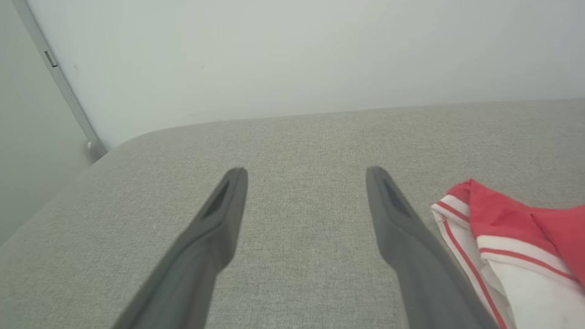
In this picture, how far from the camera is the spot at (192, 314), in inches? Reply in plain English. 2.7 inches or so.
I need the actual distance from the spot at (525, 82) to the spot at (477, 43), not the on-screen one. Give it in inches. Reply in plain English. Straight line: 5.5 inches.
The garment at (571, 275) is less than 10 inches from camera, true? Yes
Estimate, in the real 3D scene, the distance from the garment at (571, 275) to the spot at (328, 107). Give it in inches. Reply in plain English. I get 22.1 inches.
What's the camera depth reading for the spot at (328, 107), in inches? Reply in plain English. About 26.9 inches from the camera.
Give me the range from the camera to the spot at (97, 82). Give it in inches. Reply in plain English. Approximately 29.7 inches.
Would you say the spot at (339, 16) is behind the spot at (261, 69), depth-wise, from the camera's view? No
